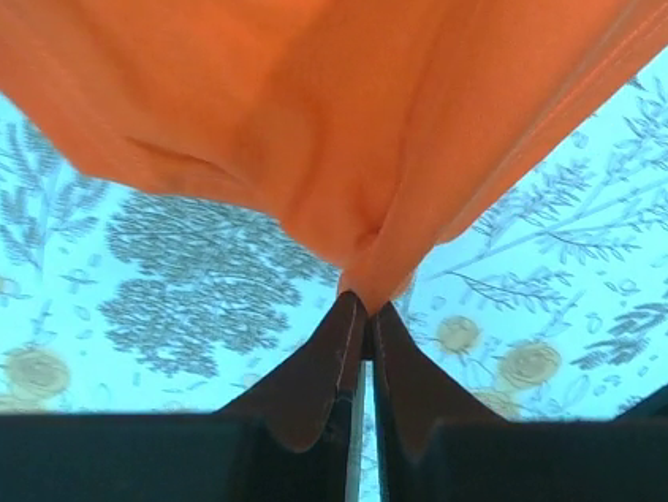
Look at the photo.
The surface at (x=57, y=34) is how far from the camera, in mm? 190 mm
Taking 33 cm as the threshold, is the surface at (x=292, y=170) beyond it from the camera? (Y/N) N
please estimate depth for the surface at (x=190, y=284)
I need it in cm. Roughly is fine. 26 cm
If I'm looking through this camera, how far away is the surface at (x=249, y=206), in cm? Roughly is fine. 23 cm
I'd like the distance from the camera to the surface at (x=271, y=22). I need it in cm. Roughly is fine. 19 cm
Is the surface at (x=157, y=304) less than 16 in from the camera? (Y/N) Y
